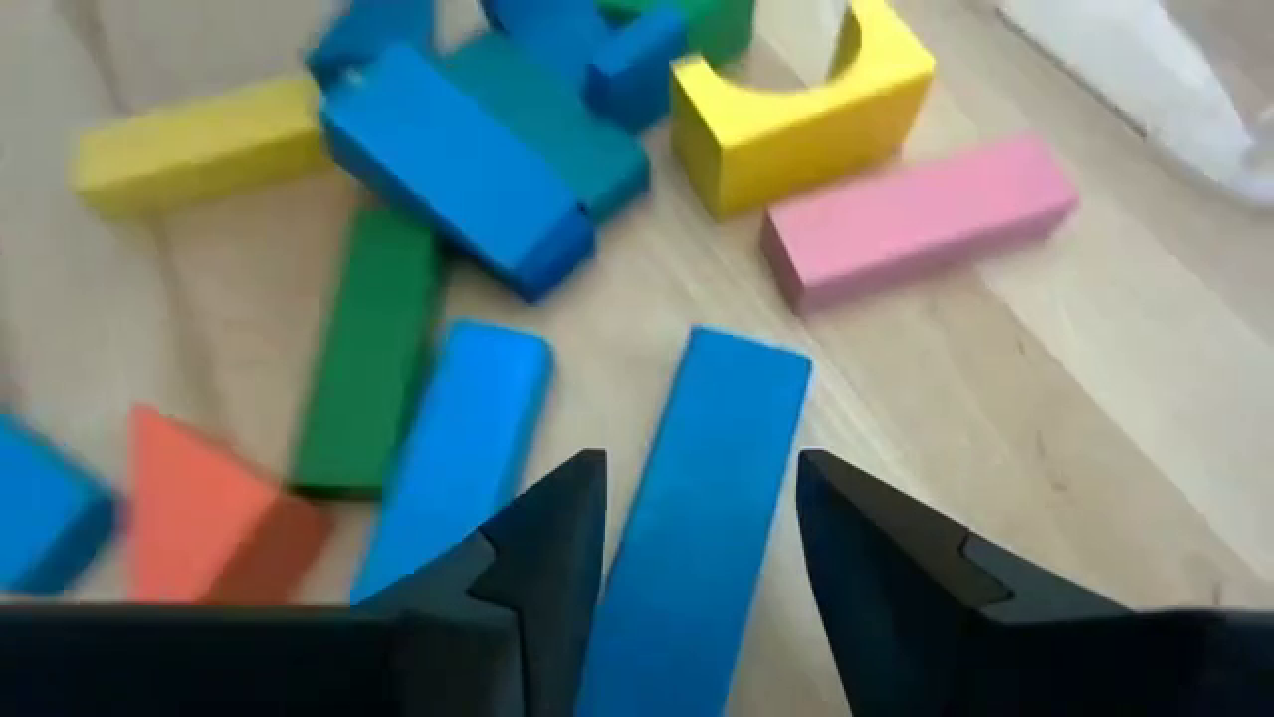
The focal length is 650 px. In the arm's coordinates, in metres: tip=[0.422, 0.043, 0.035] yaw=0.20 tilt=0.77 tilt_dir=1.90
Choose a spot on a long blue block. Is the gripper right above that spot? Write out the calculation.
Long blue block: at (419, 140)
Going straight down, the gripper lands at: (710, 506)
Offset right in the picture: about -0.068 m
Offset up in the picture: about 0.086 m
Picture right, in the arm's axes = (cos(yaw), sin(yaw)) = (cos(0.20), sin(0.20)) = (0.980, 0.199)
Picture up, in the arm's axes = (-sin(yaw), cos(yaw)) = (-0.199, 0.980)
Move = offset right * picture right + offset up * picture up = -0.068 * (0.980, 0.199) + 0.086 * (-0.199, 0.980) = (-0.084, 0.071) m
Target = tip + move = (0.422, 0.043) + (-0.084, 0.071) = (0.338, 0.114) m
Distance to move = sqrt((-0.084)^2 + 0.071^2) = 0.110 m
Lined up (within 0.02 m)? 0.110 >= 0.02, so no
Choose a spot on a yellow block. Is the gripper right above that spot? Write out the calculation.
Yellow block: at (763, 142)
Going straight down, the gripper lands at: (710, 506)
Offset right in the picture: about 0.015 m
Offset up in the picture: about 0.086 m
Picture right, in the arm's axes = (cos(yaw), sin(yaw)) = (cos(0.20), sin(0.20)) = (0.980, 0.199)
Picture up, in the arm's axes = (-sin(yaw), cos(yaw)) = (-0.199, 0.980)
Move = offset right * picture right + offset up * picture up = 0.015 * (0.980, 0.199) + 0.086 * (-0.199, 0.980) = (-0.002, 0.087) m
Target = tip + move = (0.422, 0.043) + (-0.002, 0.087) = (0.420, 0.130) m
Distance to move = sqrt((-0.002)^2 + 0.087^2) = 0.087 m
Lined up (within 0.02 m)? 0.087 >= 0.02, so no
